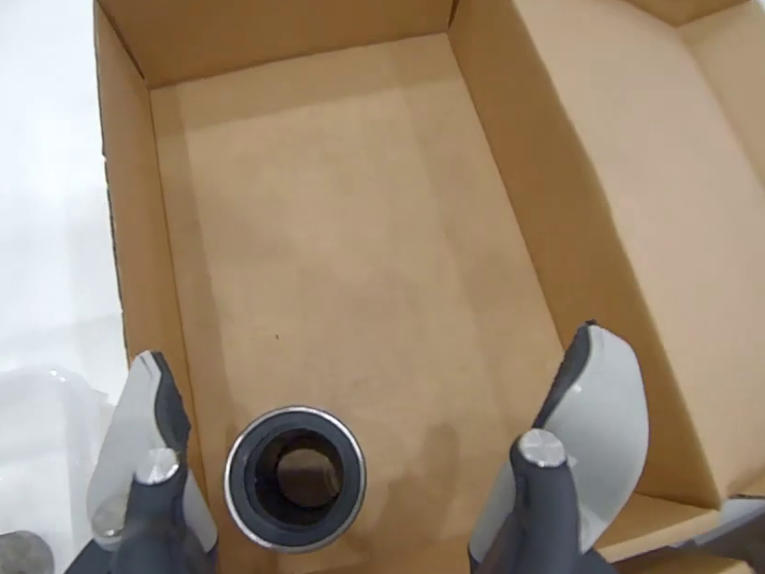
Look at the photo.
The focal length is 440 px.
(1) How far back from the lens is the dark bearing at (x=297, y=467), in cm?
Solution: 21.6 centimeters
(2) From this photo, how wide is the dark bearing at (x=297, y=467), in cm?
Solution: 5.0 centimeters
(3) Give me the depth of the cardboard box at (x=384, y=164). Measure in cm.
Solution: 26.4 centimeters
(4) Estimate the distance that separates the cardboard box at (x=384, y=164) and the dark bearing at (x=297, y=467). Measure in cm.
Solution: 18.0 centimeters
